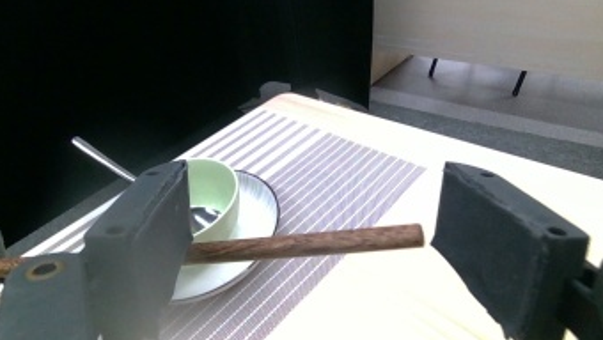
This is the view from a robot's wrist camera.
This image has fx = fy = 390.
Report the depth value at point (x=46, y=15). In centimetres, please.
104.1 centimetres

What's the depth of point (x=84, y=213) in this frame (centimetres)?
132.8 centimetres

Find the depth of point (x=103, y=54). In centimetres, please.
120.6 centimetres

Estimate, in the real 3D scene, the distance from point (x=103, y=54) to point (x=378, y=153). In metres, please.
1.087 metres

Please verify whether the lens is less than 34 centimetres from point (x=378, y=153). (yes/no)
no

